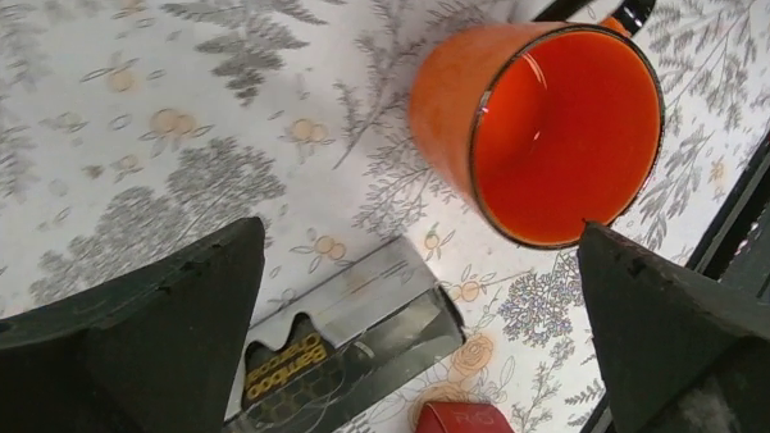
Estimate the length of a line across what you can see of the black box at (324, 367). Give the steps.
Real size ≈ 6.3 cm
Opposite edges: (284, 307), (356, 415)
Size in the image = √((356 − 284)² + (415 − 307)²) = 130 px
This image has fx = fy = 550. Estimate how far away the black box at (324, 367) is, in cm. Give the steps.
Depth = focal length × real size ÷ size in the image = 550 × 6.3 ÷ 130 = 26.7 cm
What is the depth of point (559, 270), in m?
0.337
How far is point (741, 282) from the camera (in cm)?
39.3
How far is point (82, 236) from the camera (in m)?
0.243
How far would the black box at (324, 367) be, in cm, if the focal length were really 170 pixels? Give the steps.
Depth = focal length × real size ÷ size in the image = 170 × 6.3 ÷ 130 = 8.2 cm
